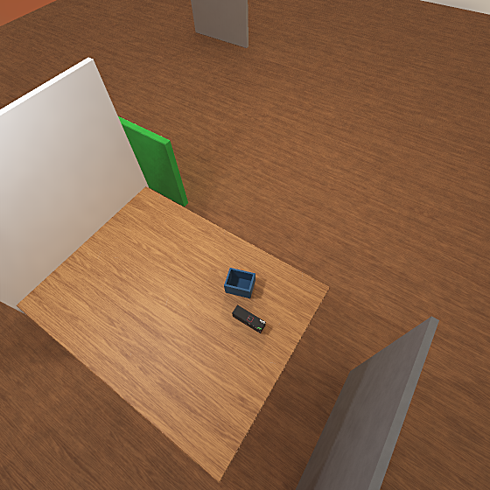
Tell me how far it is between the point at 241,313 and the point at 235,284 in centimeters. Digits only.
11.5
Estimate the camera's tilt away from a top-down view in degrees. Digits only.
32
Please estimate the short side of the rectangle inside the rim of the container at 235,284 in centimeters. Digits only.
5.4
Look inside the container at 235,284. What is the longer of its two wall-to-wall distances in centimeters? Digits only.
7.3
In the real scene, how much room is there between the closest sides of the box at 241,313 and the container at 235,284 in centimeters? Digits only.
4.2
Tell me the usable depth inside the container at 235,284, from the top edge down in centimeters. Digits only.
5.1
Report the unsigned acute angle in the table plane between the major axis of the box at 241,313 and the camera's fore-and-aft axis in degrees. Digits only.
55
